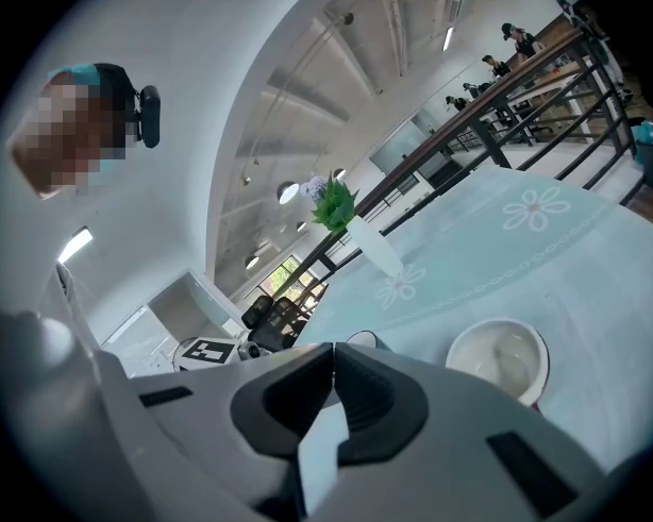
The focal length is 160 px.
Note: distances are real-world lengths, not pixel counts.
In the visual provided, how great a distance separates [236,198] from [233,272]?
2336 mm

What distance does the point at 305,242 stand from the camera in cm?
575.9

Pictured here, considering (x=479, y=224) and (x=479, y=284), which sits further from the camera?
(x=479, y=224)

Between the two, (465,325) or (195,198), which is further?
(195,198)

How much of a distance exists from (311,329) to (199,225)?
2.154m

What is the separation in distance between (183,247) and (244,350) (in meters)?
3.420

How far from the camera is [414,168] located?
0.706 metres

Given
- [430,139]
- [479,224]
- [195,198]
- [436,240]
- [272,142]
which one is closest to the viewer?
[479,224]

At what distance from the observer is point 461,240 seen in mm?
326

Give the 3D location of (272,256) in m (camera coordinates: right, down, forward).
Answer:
(-1.797, -0.142, 5.228)

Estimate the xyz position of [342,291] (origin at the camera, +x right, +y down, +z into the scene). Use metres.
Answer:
(0.076, 0.144, 0.734)

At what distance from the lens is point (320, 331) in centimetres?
59.5

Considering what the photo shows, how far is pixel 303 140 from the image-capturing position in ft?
12.360

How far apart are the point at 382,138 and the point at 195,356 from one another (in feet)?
20.901

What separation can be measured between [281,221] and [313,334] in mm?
5286

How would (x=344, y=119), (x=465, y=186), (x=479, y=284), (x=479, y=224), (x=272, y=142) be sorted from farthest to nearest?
1. (x=344, y=119)
2. (x=272, y=142)
3. (x=465, y=186)
4. (x=479, y=224)
5. (x=479, y=284)

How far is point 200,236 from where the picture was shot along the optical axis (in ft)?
6.455

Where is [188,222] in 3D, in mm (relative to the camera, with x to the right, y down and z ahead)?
(-2068, -575, 1965)

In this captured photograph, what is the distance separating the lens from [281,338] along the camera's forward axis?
133.8cm

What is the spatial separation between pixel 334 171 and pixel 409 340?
5.856 metres

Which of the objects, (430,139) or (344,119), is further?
(344,119)

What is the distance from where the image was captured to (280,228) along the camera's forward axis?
5.409m

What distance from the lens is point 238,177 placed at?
292.1 cm
